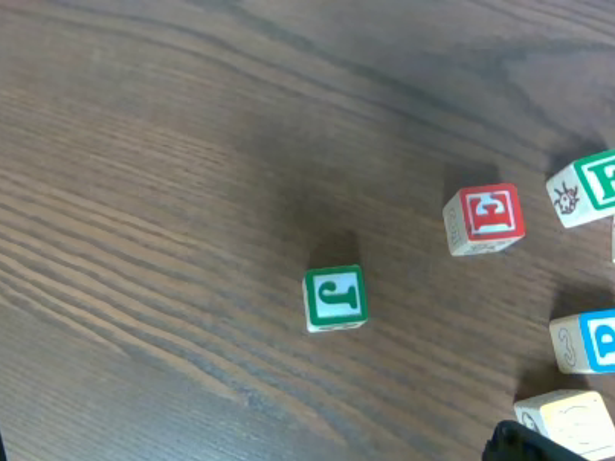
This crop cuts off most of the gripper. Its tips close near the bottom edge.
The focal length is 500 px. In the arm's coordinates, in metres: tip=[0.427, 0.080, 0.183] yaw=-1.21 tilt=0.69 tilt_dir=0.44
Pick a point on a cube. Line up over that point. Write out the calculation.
Cube: at (597, 183)
Going straight down, the gripper lands at: (261, 413)
Offset right in the image ≈ 0.179 m
Offset up in the image ≈ 0.120 m
Image right, in the arm's axes = (cos(yaw), sin(yaw)) = (cos(-1.21), sin(-1.21)) = (0.353, -0.936)
Image up, in the arm's axes = (-sin(yaw), cos(yaw)) = (0.936, 0.353)
Move = offset right · image right + offset up · image up = 0.179 · (0.353, -0.936) + 0.120 · (0.936, 0.353) = (0.176, -0.125) m
New position = tip + move = (0.427, 0.080) + (0.176, -0.125) = (0.603, -0.045) m
Length of the move = √(0.176² + (-0.125)²) = 0.216 m
Lined up already (within 0.02 m)? 0.216 ≥ 0.02, so no
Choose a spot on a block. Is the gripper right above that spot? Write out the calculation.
Block: at (482, 211)
Going straight down, the gripper lands at: (261, 413)
Offset right in the image ≈ 0.119 m
Offset up in the image ≈ 0.106 m
Image right, in the arm's axes = (cos(yaw), sin(yaw)) = (cos(-1.21), sin(-1.21)) = (0.353, -0.936)
Image up, in the arm's axes = (-sin(yaw), cos(yaw)) = (0.936, 0.353)
Move = offset right · image right + offset up · image up = 0.119 · (0.353, -0.936) + 0.106 · (0.936, 0.353) = (0.141, -0.074) m
New position = tip + move = (0.427, 0.080) + (0.141, -0.074) = (0.568, 0.006) m
Length of the move = √(0.141² + (-0.074)²) = 0.159 m
Lined up (within 0.02 m)? 0.159 ≥ 0.02, so no
